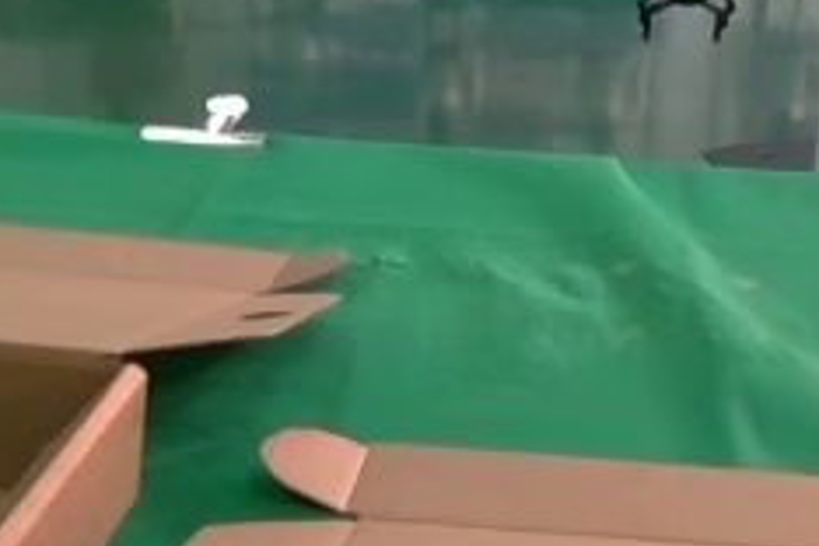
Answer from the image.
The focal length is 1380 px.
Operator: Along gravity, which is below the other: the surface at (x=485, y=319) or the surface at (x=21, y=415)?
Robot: the surface at (x=485, y=319)
